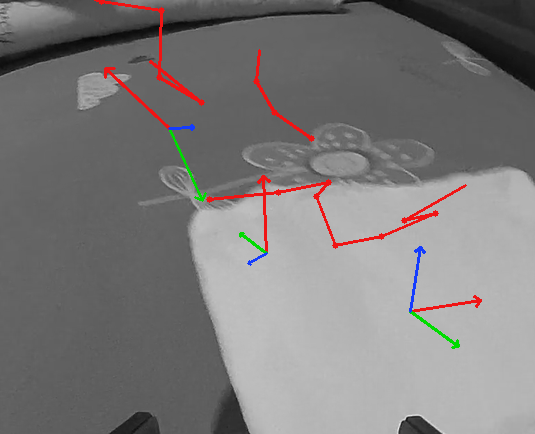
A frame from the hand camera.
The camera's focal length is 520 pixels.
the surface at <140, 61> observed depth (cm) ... 72.1
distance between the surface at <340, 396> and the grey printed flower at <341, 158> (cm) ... 26.5
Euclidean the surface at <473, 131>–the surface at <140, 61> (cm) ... 47.3
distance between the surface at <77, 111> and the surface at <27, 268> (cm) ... 29.1
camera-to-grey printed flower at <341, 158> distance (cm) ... 45.4
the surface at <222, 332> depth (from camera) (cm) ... 27.4
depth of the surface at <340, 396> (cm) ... 22.8
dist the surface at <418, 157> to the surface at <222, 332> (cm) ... 26.2
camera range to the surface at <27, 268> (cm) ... 35.8
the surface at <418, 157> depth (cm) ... 44.8
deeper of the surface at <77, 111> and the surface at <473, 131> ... surface at <77, 111>
